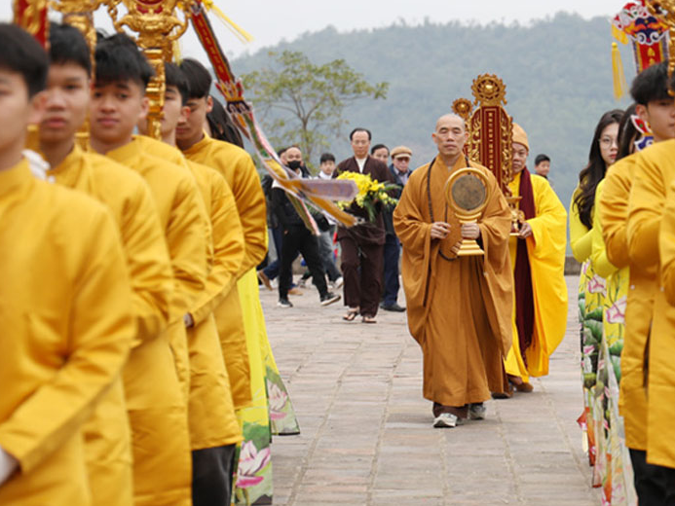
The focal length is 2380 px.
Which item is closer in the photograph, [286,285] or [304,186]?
[304,186]

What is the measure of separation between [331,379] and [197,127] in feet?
29.3

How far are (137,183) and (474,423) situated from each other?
9.48m

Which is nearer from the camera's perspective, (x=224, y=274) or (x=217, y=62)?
(x=224, y=274)

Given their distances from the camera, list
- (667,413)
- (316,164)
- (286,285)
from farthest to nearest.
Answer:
1. (316,164)
2. (286,285)
3. (667,413)

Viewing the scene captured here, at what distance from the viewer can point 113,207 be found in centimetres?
634

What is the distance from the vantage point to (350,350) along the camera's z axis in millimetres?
22379

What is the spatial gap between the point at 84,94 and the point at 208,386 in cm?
220

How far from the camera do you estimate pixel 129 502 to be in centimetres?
569

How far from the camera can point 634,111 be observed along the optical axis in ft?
33.7

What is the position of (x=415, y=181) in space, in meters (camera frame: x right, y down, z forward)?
(0.53, -0.49, 16.33)

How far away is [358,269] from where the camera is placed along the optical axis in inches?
1104

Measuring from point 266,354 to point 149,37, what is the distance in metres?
3.37

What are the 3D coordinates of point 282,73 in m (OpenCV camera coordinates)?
(-1.24, -4.08, 54.21)

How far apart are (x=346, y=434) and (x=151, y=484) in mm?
8043

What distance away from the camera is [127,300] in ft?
17.1

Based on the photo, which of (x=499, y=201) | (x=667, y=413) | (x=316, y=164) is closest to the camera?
(x=667, y=413)

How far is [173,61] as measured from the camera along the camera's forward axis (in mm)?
10300

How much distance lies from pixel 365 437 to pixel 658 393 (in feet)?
24.0

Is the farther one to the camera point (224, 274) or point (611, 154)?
point (611, 154)

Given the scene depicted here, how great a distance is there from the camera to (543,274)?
723 inches

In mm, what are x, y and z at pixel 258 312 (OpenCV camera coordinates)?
(-392, 298, 11861)

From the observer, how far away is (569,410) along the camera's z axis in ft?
54.6
